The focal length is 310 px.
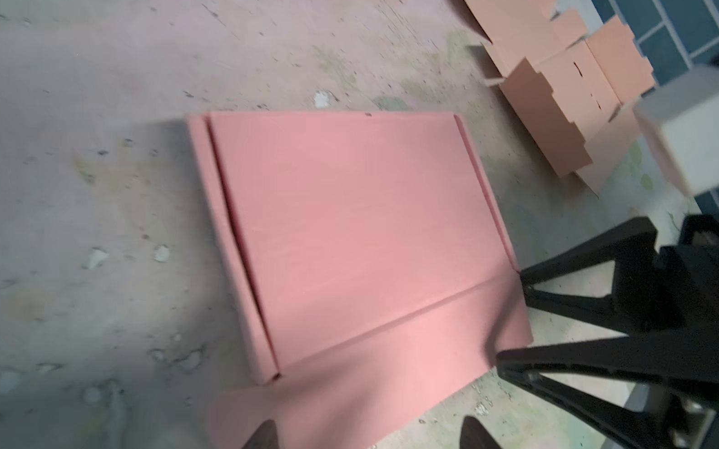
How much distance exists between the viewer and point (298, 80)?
0.208m

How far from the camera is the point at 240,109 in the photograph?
0.184 m

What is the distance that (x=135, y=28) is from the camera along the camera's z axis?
174mm

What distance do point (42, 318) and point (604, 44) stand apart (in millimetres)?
585

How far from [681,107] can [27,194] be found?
0.240m

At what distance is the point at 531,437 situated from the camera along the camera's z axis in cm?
19.4

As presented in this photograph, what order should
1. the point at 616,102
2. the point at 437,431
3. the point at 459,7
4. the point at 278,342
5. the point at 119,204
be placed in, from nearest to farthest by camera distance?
the point at 278,342 → the point at 119,204 → the point at 437,431 → the point at 459,7 → the point at 616,102

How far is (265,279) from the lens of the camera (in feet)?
0.380

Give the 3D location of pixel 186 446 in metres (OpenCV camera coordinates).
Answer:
(-0.072, 0.087, 0.122)

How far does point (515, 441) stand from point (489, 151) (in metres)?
0.211

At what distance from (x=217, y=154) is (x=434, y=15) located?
261 millimetres

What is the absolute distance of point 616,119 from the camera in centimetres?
39.6

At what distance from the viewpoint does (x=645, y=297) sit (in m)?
0.160

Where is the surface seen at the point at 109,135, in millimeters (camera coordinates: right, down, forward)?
(-117, -38, 151)

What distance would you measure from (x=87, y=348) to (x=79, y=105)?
0.104 metres

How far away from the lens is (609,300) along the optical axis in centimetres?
17.8

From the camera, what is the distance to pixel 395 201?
15.7 centimetres

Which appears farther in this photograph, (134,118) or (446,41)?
(446,41)

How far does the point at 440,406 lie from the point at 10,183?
229 mm

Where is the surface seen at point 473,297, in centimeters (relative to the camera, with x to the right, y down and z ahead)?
(6.0, 3.7, 15.7)

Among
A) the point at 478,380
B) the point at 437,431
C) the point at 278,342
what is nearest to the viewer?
the point at 278,342

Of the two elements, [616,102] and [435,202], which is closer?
[435,202]

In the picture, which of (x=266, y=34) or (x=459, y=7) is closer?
(x=266, y=34)
